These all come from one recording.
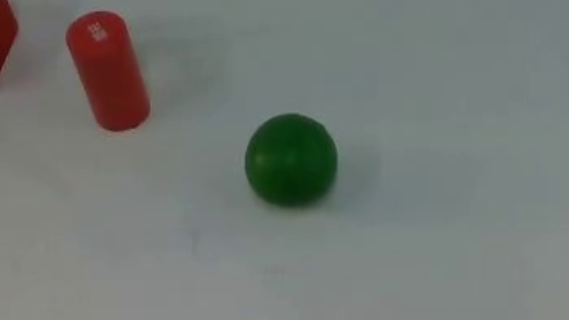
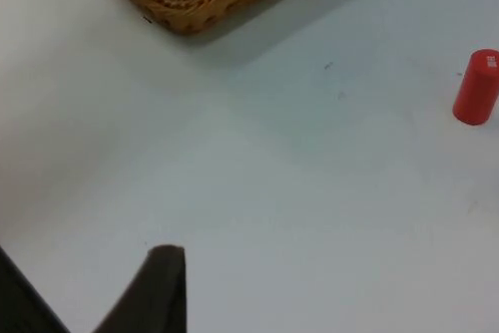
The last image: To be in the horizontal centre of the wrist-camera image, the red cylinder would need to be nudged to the left.
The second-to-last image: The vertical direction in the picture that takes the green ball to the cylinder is up.
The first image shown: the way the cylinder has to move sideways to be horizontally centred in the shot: right.
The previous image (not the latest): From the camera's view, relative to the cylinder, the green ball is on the right.
